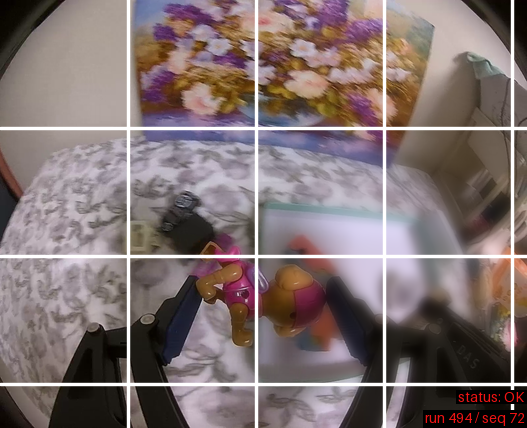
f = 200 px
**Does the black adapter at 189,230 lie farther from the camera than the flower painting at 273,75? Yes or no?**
no

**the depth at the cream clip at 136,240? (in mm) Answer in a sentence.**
It's 244mm away.

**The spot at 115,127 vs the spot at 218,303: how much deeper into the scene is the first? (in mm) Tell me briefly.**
Approximately 158mm.

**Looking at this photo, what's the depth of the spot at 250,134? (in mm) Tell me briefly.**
Around 392mm.

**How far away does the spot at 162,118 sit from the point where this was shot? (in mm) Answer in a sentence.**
The spot at 162,118 sits about 359mm away.

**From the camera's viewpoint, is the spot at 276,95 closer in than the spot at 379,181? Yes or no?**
yes

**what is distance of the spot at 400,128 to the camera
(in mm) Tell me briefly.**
Estimated at 330mm.

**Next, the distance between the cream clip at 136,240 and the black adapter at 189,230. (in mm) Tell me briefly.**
About 82mm.

